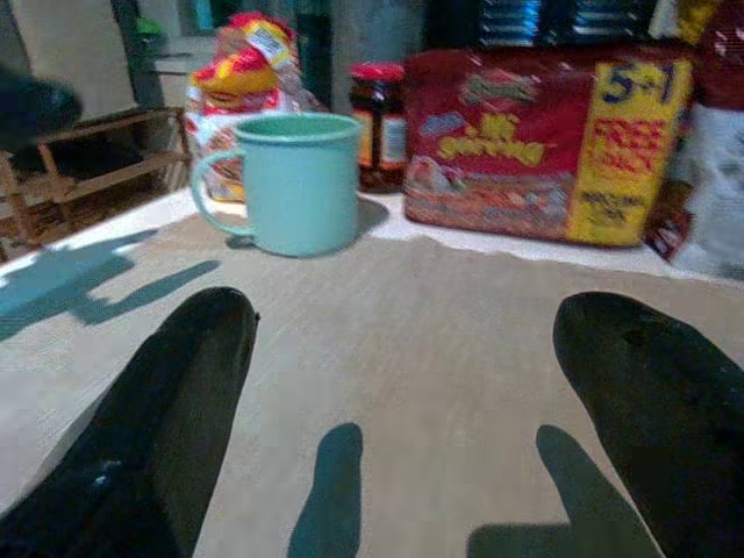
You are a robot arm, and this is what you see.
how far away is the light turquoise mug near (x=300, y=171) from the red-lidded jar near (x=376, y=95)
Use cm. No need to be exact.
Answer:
~15 cm.
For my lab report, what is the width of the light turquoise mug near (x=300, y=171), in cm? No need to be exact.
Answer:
~10 cm.
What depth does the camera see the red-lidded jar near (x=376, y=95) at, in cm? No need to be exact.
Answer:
~39 cm.
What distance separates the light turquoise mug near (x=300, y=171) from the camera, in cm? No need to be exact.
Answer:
~28 cm.
